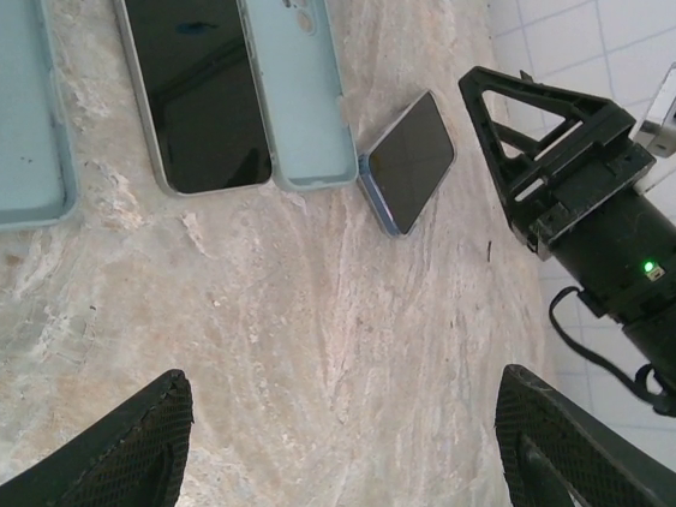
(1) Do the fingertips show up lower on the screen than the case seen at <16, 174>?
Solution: yes
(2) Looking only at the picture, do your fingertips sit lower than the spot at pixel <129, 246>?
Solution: yes
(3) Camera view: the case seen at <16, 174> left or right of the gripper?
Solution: left
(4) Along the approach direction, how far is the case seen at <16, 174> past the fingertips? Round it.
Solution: 10 cm
